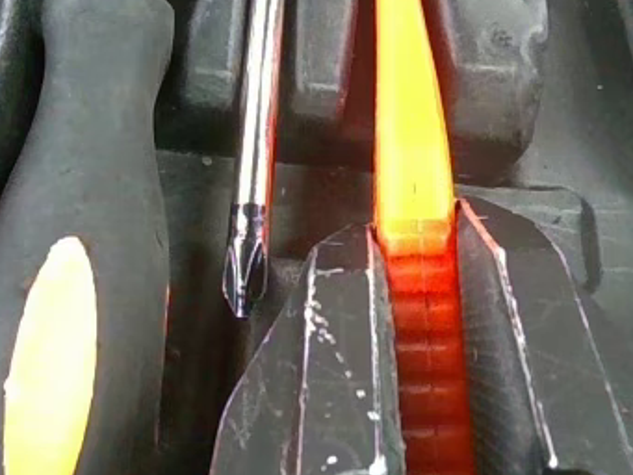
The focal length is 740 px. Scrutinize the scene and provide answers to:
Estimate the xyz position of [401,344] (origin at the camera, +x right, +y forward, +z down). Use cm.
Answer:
(1.0, 8.5, 1.2)

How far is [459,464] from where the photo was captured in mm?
78

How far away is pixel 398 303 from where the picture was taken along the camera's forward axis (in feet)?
0.286

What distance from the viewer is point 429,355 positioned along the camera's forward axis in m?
0.083

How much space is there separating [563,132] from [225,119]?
0.194 feet

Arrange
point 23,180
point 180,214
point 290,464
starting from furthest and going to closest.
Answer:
point 180,214 > point 23,180 > point 290,464

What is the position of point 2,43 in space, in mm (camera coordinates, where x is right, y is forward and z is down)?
(-39, 92, -24)

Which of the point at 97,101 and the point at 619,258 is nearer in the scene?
the point at 97,101

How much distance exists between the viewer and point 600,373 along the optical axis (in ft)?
0.206

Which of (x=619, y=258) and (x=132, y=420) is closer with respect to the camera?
(x=132, y=420)

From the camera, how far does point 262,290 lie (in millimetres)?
94

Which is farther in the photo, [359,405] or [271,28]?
[271,28]

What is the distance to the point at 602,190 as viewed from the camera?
12.1 cm

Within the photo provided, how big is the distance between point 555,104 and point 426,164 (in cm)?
4.2

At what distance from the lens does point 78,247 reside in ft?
0.263

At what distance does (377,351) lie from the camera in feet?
0.223

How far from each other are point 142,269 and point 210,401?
2.2 cm

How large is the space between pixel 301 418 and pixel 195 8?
0.216 feet

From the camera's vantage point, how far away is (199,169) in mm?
107

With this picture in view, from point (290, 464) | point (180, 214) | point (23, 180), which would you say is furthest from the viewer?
point (180, 214)

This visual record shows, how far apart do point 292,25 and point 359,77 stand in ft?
0.041

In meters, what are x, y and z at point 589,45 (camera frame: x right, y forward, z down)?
(0.051, 0.133, -0.036)

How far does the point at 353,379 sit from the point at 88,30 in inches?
2.28
